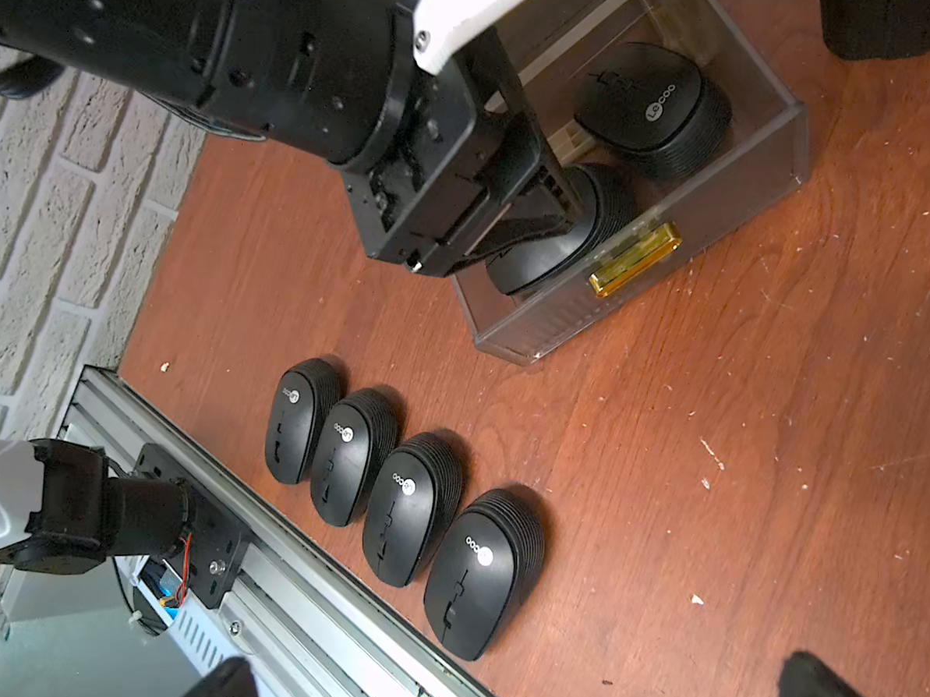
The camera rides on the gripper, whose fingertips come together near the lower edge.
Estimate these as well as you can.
Operator: Gripper needs to face the gold handle at (648, 252). What's the shift across and up/down in cm? Roughly is fine. Format: JSON Use signs: + is right and up.
Robot: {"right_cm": 6, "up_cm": 3}
Operator: How far away along the pointing direction is the gold handle at (648, 252) from the gripper fingertips in cm? Roughly is fine. Format: JSON
Robot: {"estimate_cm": 21}
